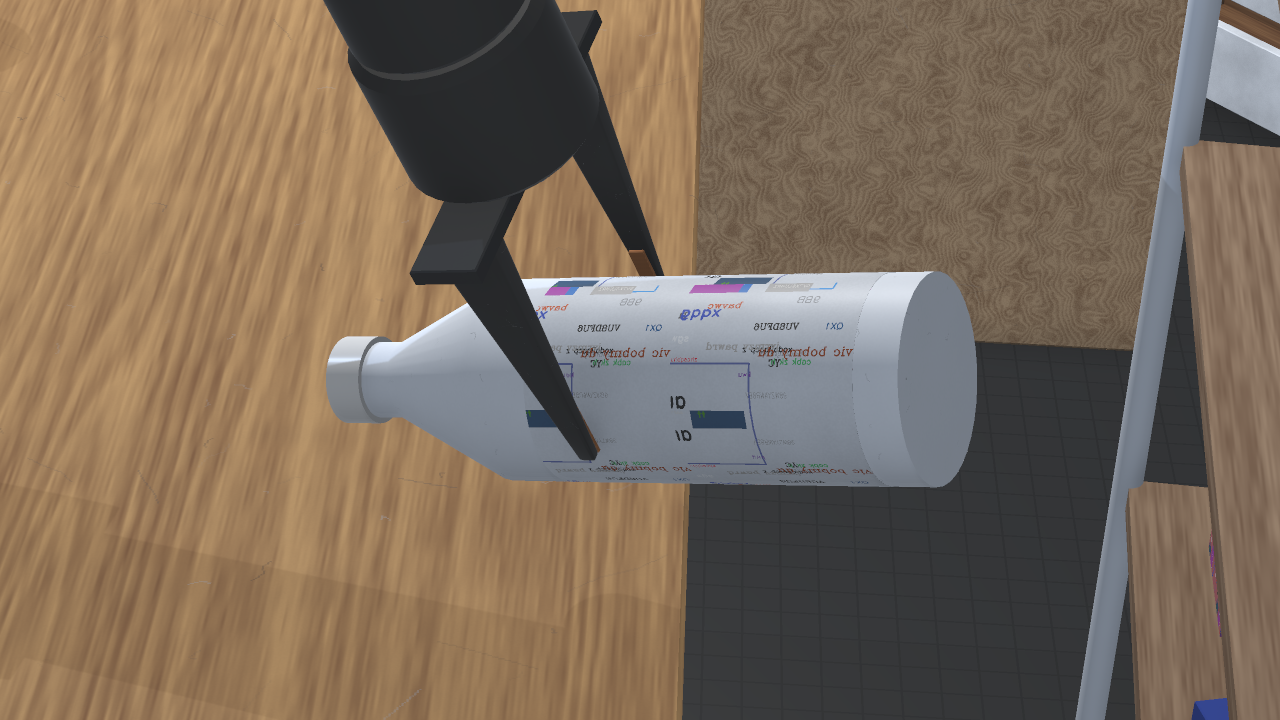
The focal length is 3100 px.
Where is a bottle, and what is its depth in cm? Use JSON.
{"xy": [697, 381], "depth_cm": 97.4}
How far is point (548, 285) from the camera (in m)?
1.02
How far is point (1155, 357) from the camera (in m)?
1.98
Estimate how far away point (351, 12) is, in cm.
88.5
